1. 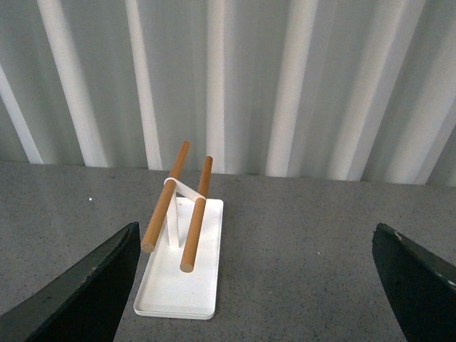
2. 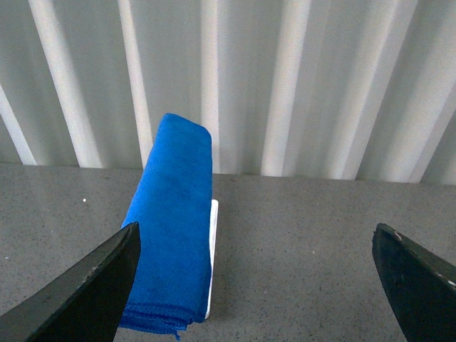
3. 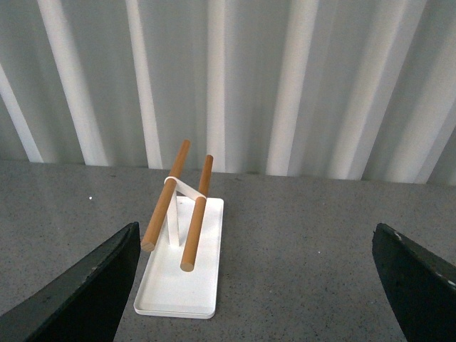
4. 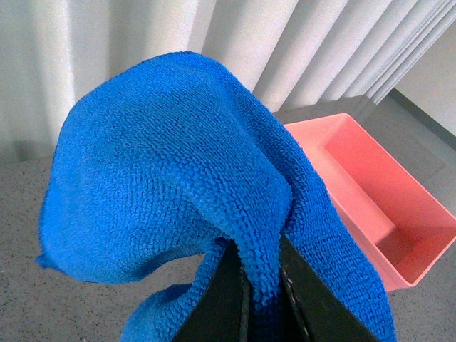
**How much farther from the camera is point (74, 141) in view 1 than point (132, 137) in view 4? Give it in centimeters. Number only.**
57.9

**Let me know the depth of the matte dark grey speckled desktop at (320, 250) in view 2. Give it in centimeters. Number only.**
48.2

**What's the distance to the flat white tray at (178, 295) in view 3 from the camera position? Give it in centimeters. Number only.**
39.4

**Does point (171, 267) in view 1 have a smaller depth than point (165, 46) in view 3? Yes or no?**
Yes

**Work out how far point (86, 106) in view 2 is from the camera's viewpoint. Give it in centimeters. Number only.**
59.6

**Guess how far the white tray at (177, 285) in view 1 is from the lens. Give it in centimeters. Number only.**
41.0

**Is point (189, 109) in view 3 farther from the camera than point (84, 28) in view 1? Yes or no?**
Yes

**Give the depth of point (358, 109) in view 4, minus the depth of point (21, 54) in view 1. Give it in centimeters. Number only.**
37.0

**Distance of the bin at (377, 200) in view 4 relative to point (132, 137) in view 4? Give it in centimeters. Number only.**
61.1

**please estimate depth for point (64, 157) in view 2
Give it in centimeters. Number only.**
71.8

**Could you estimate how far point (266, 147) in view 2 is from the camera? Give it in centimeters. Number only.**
65.2

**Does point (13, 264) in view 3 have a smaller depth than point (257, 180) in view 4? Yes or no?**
No

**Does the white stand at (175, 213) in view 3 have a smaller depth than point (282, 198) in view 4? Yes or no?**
No

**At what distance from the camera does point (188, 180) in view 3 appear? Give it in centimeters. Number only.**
67.4

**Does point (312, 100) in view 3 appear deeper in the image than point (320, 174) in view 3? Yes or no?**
No

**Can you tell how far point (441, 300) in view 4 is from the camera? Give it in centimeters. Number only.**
50.3

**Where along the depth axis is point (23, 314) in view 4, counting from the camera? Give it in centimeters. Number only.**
30.6

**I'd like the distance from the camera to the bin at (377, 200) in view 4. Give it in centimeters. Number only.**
60.0

